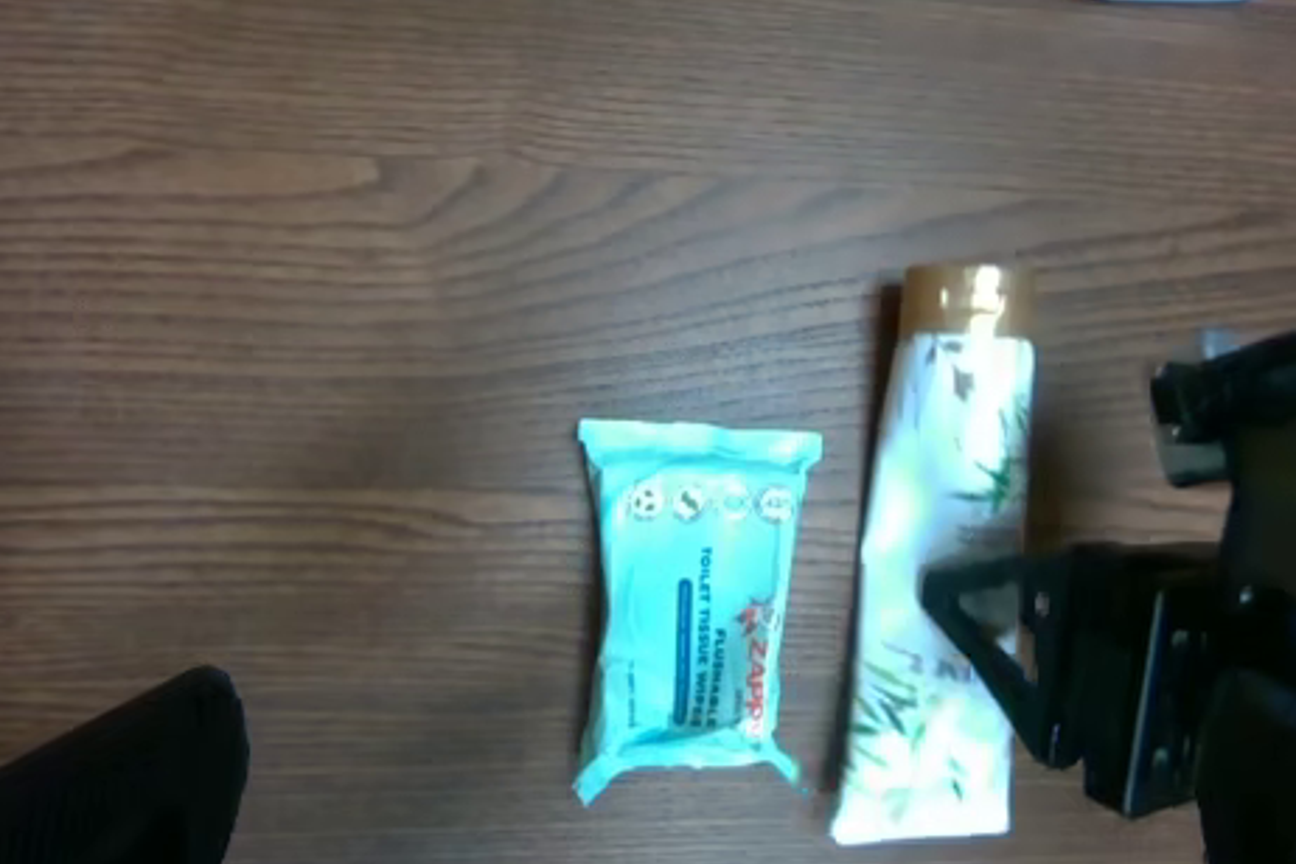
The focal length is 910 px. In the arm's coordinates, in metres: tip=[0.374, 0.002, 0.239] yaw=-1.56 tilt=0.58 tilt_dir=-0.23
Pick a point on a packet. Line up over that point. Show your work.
Packet: at (697, 483)
Going straight down, the gripper lands at: (603, 565)
Offset right in the picture ≈ 0.032 m
Offset up in the picture ≈ 0.028 m
Picture right, in the arm's axes = (cos(yaw), sin(yaw)) = (cos(-1.56), sin(-1.56)) = (0.011, -1.000)
Picture up, in the arm's axes = (-sin(yaw), cos(yaw)) = (1.000, 0.011)
Move = offset right × picture right + offset up × picture up = 0.032 × (0.011, -1.000) + 0.028 × (1.000, 0.011) = (0.028, -0.032) m
New position = tip + move = (0.374, 0.002) + (0.028, -0.032) = (0.402, -0.030) m
Distance to move = √(0.028² + (-0.032)²) = 0.043 m
Already lined up (within 0.02 m)? 0.043 ≥ 0.02, so no
